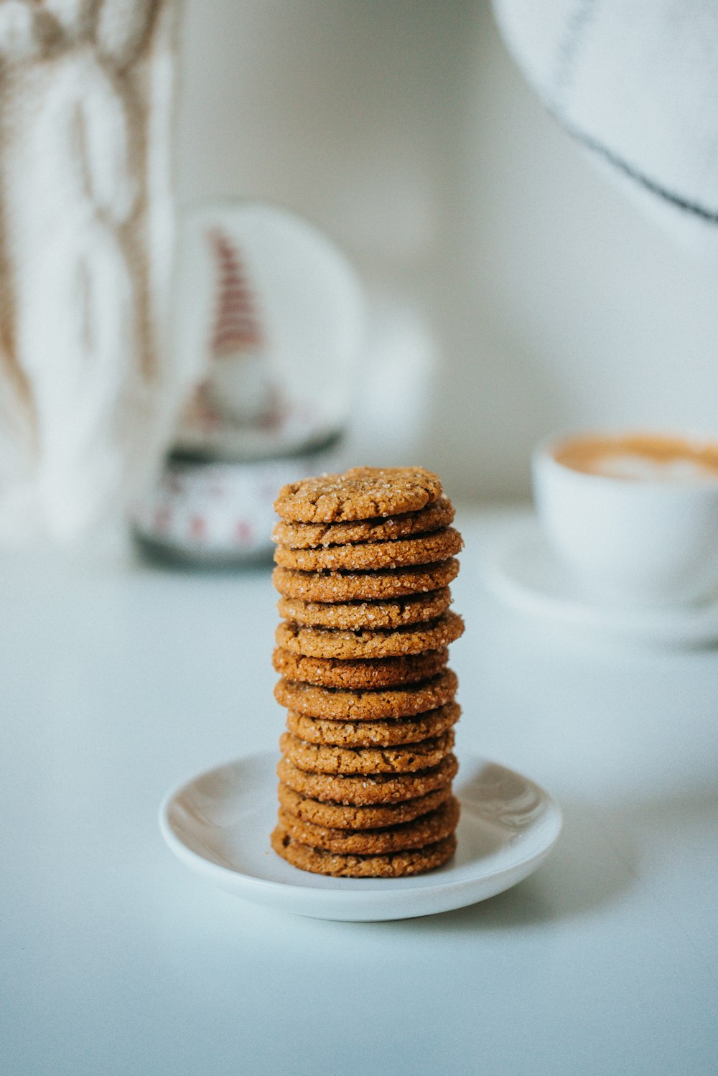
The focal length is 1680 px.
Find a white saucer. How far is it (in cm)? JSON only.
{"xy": [263, 878], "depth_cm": 58.4}
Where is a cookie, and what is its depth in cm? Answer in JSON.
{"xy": [370, 640], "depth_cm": 57.5}
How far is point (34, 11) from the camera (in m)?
0.79
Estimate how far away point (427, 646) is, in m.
0.58
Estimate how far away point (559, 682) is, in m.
0.80
